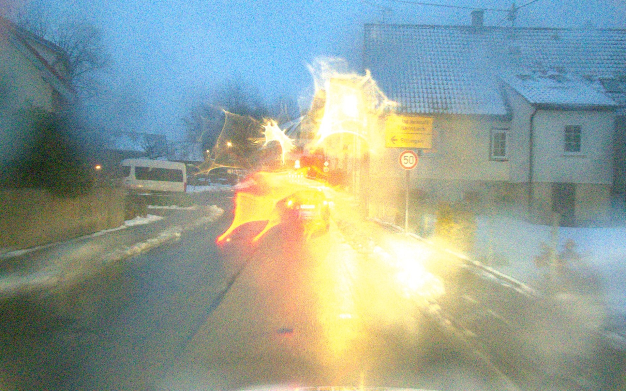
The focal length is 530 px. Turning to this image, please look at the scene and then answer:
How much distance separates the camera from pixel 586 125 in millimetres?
21179

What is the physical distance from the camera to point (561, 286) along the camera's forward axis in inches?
291

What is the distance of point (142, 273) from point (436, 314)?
17.6ft

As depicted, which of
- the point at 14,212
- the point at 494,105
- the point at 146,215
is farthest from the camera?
the point at 494,105

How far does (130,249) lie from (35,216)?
2.14 meters

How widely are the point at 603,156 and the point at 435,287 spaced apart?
1684 cm

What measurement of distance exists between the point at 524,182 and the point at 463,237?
12106 millimetres

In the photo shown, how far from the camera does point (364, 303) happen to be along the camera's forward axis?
285 inches

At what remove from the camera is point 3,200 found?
10.1 m

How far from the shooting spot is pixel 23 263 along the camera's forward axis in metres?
10.7

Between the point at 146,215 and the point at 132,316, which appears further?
the point at 146,215

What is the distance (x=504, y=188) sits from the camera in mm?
24155

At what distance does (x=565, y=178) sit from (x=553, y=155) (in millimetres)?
1004

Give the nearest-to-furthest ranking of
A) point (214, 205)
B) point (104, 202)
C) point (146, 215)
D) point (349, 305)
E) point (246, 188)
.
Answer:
1. point (349, 305)
2. point (104, 202)
3. point (146, 215)
4. point (214, 205)
5. point (246, 188)

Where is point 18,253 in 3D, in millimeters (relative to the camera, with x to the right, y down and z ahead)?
(-6025, 1166, 10593)

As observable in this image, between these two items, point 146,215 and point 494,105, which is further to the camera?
point 494,105

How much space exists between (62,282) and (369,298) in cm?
497

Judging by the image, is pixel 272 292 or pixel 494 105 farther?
pixel 494 105

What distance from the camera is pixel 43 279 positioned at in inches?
324

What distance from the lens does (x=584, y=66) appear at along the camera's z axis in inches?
1027

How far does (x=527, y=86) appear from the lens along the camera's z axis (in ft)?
73.7

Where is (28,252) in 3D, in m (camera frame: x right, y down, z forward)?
(-6.04, 1.21, 11.00)

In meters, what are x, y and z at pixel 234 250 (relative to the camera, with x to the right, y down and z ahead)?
(-2.08, 1.37, 13.08)
